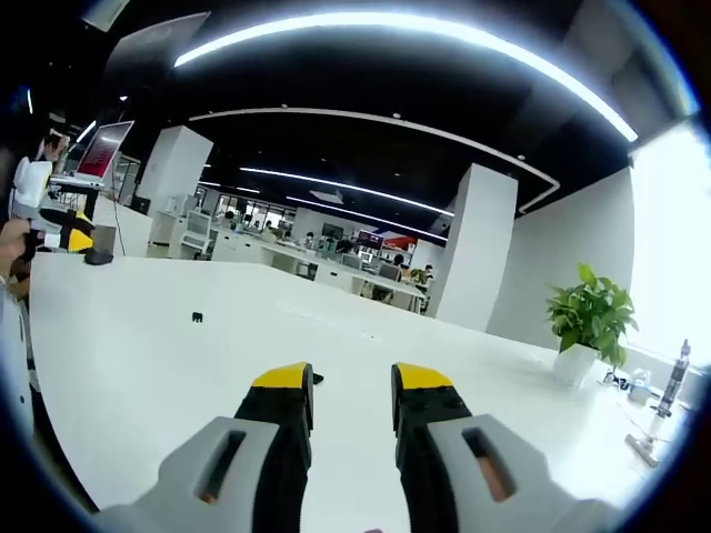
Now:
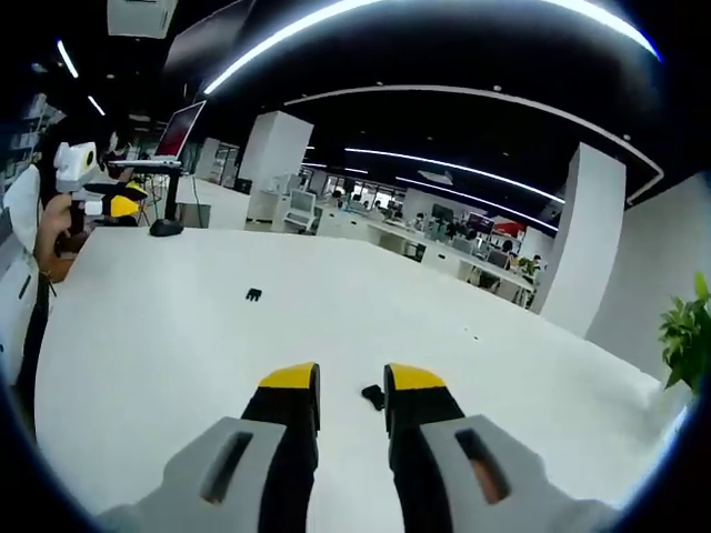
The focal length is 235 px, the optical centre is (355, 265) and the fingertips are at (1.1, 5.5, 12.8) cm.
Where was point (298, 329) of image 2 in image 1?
[242, 343]
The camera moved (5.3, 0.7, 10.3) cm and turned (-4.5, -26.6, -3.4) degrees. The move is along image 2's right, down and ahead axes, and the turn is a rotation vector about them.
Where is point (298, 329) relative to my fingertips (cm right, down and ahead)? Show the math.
Same point in image 1: (242, 343)
Lens distortion: too large to triangulate
Depth by eye ≈ 28.1 cm
Right of the camera ≈ -7.1 cm
Down from the camera ≈ 8.0 cm
Offset = (right, down, depth) - fingertips = (-7.1, 8.0, 28.1) - (1.1, 5.5, 12.8) = (-8.2, 2.5, 15.3) cm
Would closing now pinch that exact spot? no
